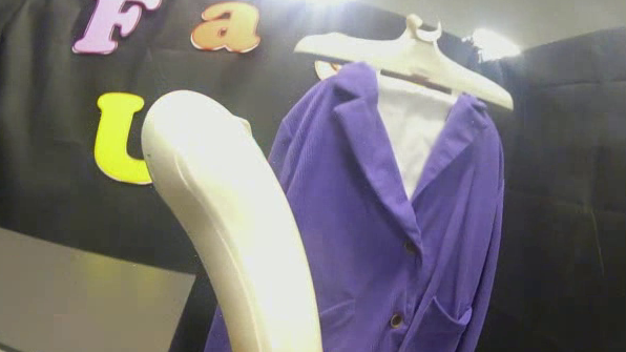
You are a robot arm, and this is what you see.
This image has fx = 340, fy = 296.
### Point (47, 218) is how far from the camera?
[A] 26.1 inches
[B] 11.9 inches
[C] 57.3 inches
[D] 5.4 inches
A

### how far away is point (517, 324) from the camera in this shot
[A] 25.4 inches
[B] 15.1 inches
A

### how far apart point (533, 157) and point (47, 218)
[A] 82.9 inches
[B] 49.1 inches
[C] 29.1 inches
B

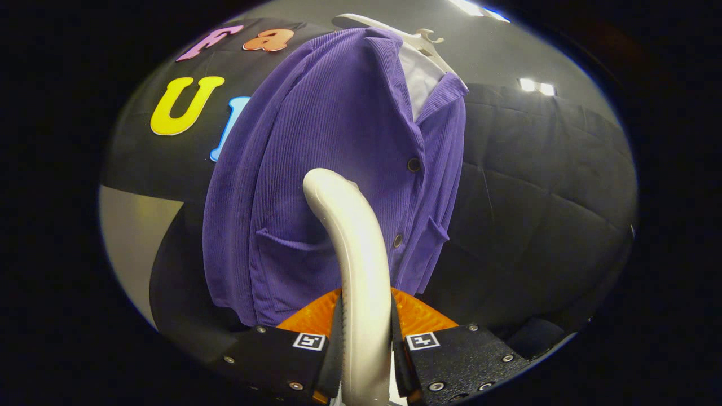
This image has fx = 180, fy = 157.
### Point (512, 228) is how far from the camera?
[A] 21.3 inches
[B] 35.1 inches
[C] 95.3 inches
[D] 57.9 inches
A

### how far away is point (448, 101) from the camera in this shot
[A] 16.7 inches
[B] 9.2 inches
B

### how far apart point (512, 228) and point (415, 322)
[A] 119.3 inches
[B] 13.3 inches
[C] 57.4 inches
[D] 27.7 inches
D

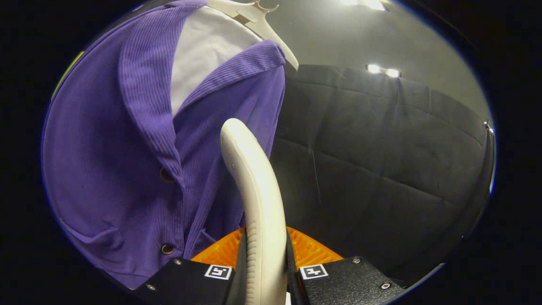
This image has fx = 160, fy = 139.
### Point (381, 147) is how far from the camera?
[A] 13.7 inches
[B] 19.3 inches
B

### how far away is point (397, 188) from the camera in this shot
[A] 16.2 inches
[B] 7.7 inches
A

### how far apart point (397, 188) and point (360, 114)
[A] 137.9 inches
[B] 31.0 inches
[C] 14.7 inches
[D] 65.4 inches
C

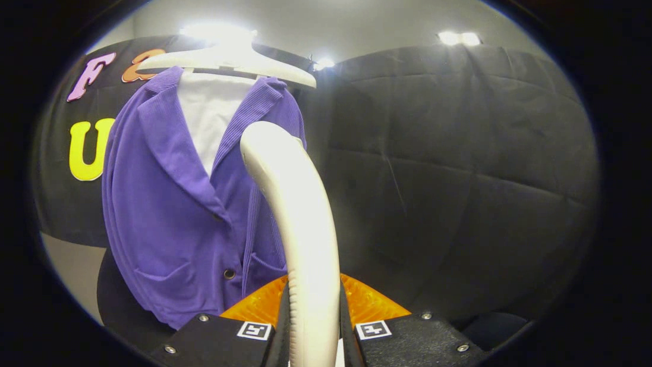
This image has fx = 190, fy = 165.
### Point (434, 79) is how far from the camera?
[A] 33.2 inches
[B] 20.4 inches
[C] 7.7 inches
[D] 12.5 inches
B

### how far away is point (261, 330) from the camera in this shot
[A] 1.3 inches
[B] 2.2 inches
B

### how far apart point (297, 338) and point (399, 169)
[A] 11.8 inches
[B] 25.8 inches
B

